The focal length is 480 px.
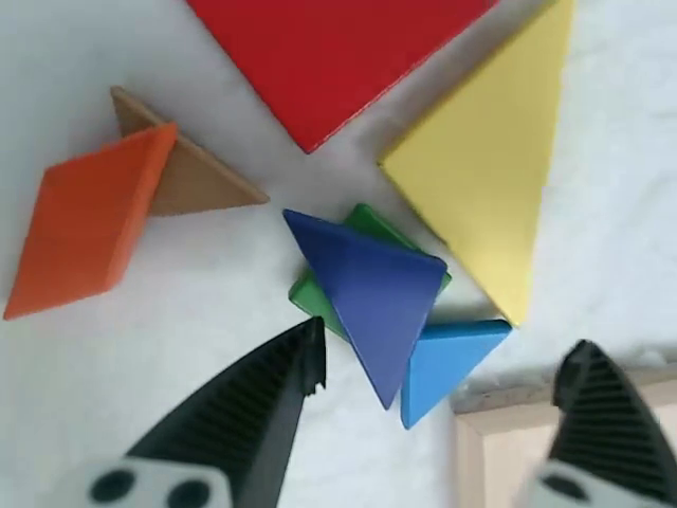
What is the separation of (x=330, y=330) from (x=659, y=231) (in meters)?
0.113

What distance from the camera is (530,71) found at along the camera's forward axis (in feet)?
0.413

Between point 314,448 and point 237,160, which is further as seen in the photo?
point 314,448

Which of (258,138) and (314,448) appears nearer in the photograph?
(258,138)

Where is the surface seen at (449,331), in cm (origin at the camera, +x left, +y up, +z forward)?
(-3.1, -2.4, 14.9)

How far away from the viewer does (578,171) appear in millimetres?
147

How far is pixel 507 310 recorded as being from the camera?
0.147m

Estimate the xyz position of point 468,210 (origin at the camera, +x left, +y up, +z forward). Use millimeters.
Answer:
(-34, 13, 135)

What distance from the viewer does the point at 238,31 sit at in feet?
0.380

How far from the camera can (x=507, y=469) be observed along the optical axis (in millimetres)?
180

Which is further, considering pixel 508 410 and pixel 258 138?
pixel 508 410

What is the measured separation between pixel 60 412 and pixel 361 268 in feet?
0.349

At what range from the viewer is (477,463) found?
6.96 inches

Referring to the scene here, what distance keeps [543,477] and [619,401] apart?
1.33 inches

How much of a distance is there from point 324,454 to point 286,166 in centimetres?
10.0

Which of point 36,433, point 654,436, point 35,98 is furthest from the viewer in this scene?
point 36,433

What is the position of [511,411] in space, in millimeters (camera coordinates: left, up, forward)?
(-57, -55, 168)

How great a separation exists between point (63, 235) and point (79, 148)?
24 mm

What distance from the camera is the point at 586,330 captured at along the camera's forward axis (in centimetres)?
16.5

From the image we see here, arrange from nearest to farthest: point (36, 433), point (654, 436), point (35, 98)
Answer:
1. point (654, 436)
2. point (35, 98)
3. point (36, 433)

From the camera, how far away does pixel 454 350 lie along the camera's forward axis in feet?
0.487

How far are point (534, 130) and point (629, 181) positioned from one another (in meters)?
0.044

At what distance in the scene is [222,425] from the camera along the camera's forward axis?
0.088 metres
